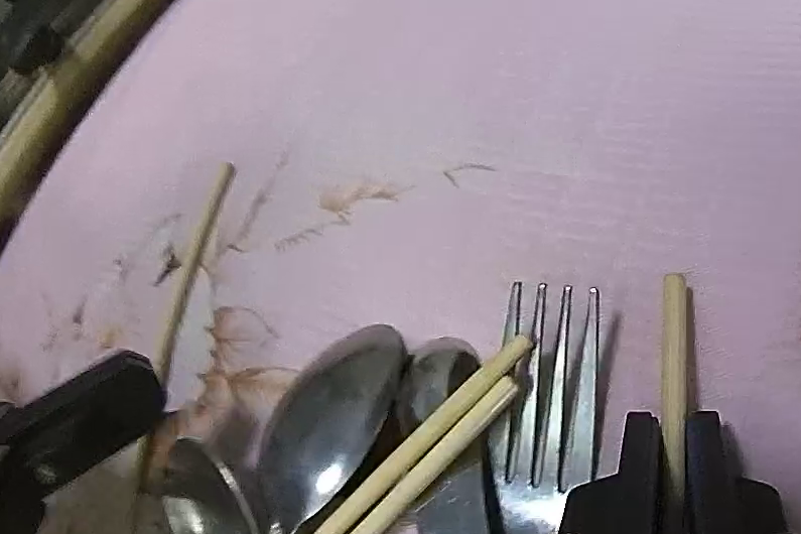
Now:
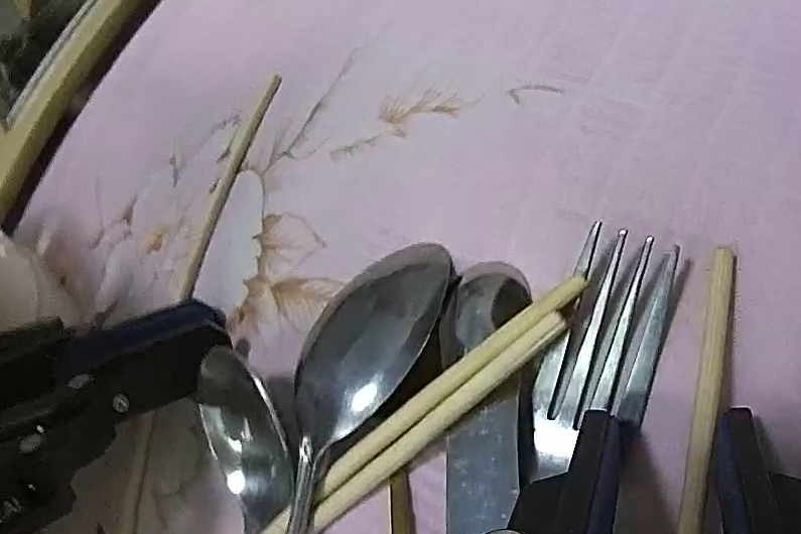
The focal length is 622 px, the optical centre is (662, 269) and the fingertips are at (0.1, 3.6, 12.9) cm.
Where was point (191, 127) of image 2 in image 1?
[133, 228]
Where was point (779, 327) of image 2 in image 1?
[723, 366]
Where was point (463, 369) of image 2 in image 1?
[422, 437]
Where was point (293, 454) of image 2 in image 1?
out of view
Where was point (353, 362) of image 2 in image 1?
[314, 445]
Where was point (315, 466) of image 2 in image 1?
out of view
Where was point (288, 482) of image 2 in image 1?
out of view
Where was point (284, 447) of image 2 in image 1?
out of view
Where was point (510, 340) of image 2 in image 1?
[465, 406]
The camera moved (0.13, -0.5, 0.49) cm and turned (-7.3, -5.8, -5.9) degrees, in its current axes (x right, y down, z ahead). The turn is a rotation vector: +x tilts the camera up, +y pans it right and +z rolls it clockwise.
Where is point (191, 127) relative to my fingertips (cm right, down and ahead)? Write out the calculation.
Same point in image 1: (133, 228)
Lens distortion: too large to triangulate
Estimated depth ≈ 19.4 cm
Right of the camera ≈ -19.2 cm
Down from the camera ≈ -5.8 cm
Offset = (right, down, depth) − fingertips = (-19.2, -5.8, 19.4) − (0.1, 3.6, 12.9) = (-19.3, -9.4, 6.5) cm
If I closed now, would that point be between the fingertips? no
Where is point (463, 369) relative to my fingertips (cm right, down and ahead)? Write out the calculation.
Same point in image 1: (422, 437)
Lens distortion: too large to triangulate
Estimated depth ≈ 12.5 cm
Right of the camera ≈ -4.2 cm
Down from the camera ≈ 2.1 cm
Offset = (right, down, depth) − fingertips = (-4.2, 2.1, 12.5) − (0.1, 3.6, 12.9) = (-4.3, -1.5, -0.4) cm
If I closed now, would that point be between the fingertips? maybe
